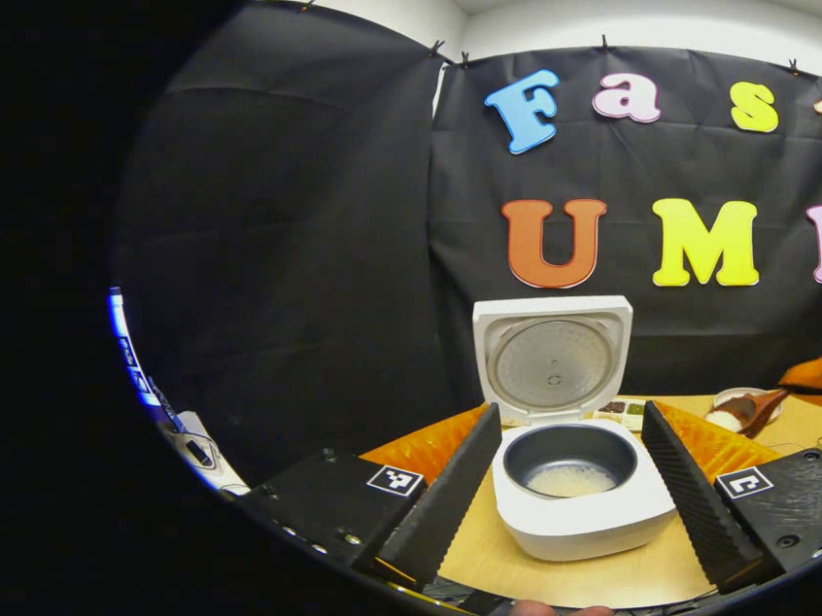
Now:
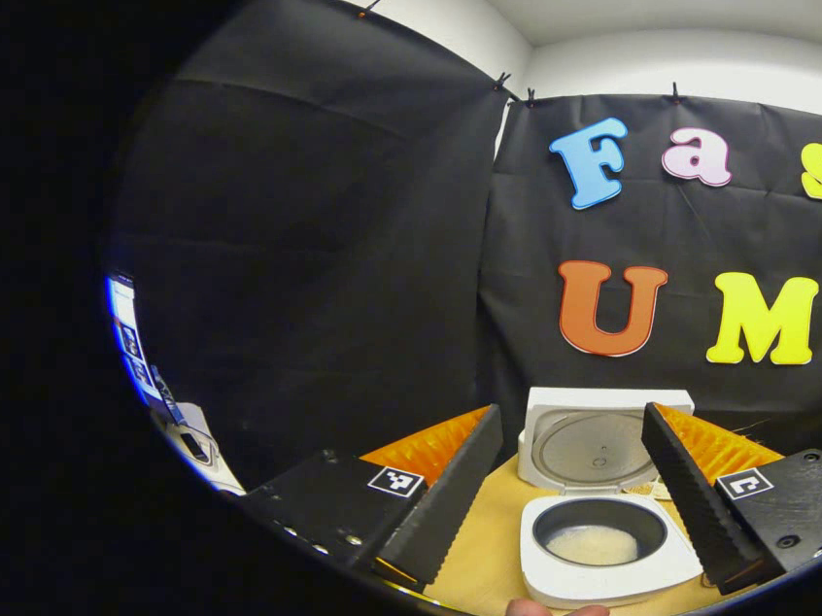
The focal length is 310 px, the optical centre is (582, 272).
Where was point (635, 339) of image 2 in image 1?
[582, 269]
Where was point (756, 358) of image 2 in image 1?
[702, 279]
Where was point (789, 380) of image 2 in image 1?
[741, 302]
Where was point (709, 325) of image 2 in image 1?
[652, 249]
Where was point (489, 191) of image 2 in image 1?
[429, 148]
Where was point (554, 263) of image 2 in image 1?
[497, 206]
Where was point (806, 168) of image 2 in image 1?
[736, 103]
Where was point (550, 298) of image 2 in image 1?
[497, 239]
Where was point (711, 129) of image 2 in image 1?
[640, 73]
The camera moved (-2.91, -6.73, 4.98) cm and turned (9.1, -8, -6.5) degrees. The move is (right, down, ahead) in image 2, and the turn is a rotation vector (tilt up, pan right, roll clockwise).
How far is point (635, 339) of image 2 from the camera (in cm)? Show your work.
In image 1: (582, 269)
Lens distortion: too large to triangulate
Estimated depth: about 83.8 cm
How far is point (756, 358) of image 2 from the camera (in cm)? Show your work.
In image 1: (702, 279)
Lens distortion: too large to triangulate
Estimated depth: about 75.4 cm
